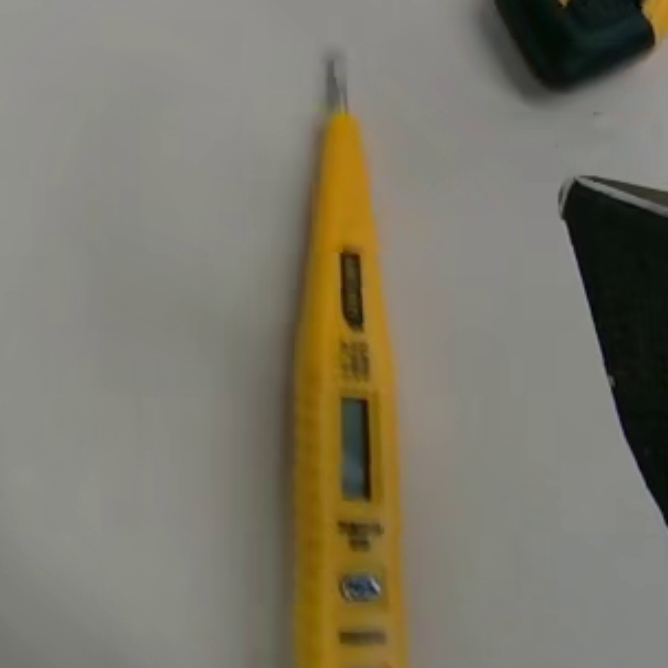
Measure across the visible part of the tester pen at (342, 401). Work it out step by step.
True span ≈ 1.7 cm
Endpoints: (294, 402), (393, 400)
Apparent span = √((393 − 294)² + (402 − 400)²) = 99 px
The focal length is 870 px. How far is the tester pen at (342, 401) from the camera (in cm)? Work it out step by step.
Depth = focal length × true span / apparent span = 870 × 1.7 / 99 = 14.9 cm
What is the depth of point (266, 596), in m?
0.14
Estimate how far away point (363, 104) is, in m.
0.18
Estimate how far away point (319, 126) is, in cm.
17.7
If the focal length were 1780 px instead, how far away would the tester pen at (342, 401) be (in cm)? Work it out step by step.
Depth = focal length × true span / apparent span = 1780 × 1.7 / 99 = 30.6 cm
